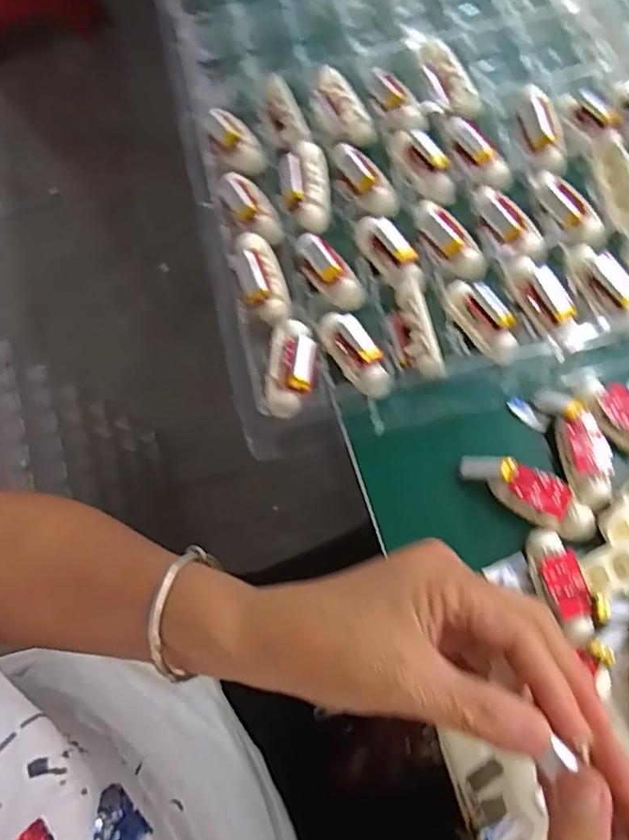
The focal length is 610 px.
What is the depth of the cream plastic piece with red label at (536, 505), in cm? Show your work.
Edges: (465, 457), (593, 537)
Real span ≈ 9.0 cm
Apparent span = √((593 - 465)² + (537 - 457)²) = 151 px
Distance = focal length · real span / apparent span = 610 · 9.0 / 151 = 36.4 cm
